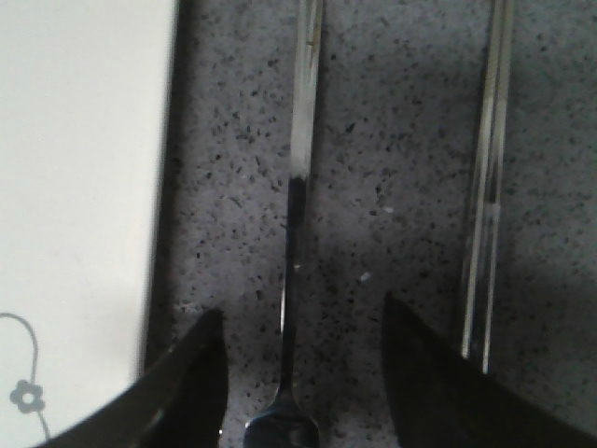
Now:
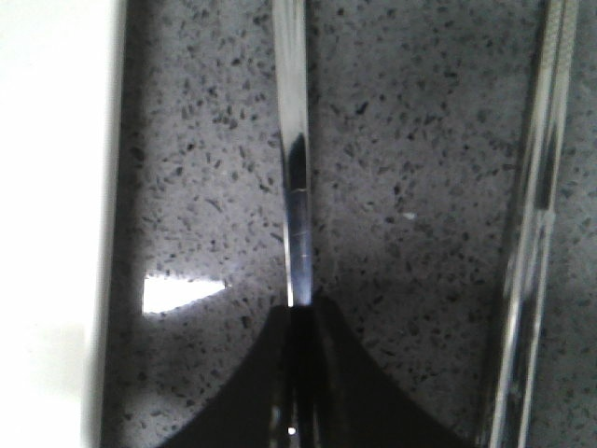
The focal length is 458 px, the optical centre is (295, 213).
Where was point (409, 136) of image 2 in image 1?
[387, 148]
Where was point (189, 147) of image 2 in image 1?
[217, 157]
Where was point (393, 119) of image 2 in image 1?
[374, 135]
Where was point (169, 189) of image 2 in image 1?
[200, 190]
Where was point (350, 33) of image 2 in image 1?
[340, 72]
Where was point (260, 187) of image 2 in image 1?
[272, 187]
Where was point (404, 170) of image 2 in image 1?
[383, 174]
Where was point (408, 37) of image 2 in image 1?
[384, 75]
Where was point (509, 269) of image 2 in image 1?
[468, 251]
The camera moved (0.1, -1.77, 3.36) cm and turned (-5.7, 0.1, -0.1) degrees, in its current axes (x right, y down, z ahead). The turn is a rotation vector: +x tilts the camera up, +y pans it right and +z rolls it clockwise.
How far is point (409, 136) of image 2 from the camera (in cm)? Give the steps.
Match in image 1: (387, 148)
Lens distortion: small
Corrected for the turn = (387, 148) rotated by (5.7, -0.1, 0.1) degrees = (388, 101)
Parallax in y = 101 - 136 = -35 px
Pixels from centre = 101 - 213 = -112 px
Depth = (focal length · move down - pixels from centre · move ahead) / parallax = (458 · (-1.77) - (-112) · 3.36) / (-35) = (-810.66 - (-376.32)) / (-35) = -434.34 / (-35) = 12.4 cm
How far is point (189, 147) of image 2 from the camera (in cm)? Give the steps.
Match in image 1: (217, 157)
Lens distortion: small
Corrected for the turn = (217, 157) rotated by (5.7, -0.1, 0.1) degrees = (215, 110)
Parallax in y = 110 - 147 = -37 px
Pixels from centre = 110 - 213 = -103 px
Depth = (focal length · move down - pixels from centre · move ahead) / parallax = (458 · (-1.77) - (-103) · 3.36) / (-37) = (-810.66 - (-346.08)) / (-37) = -464.58 / (-37) = 12.6 cm
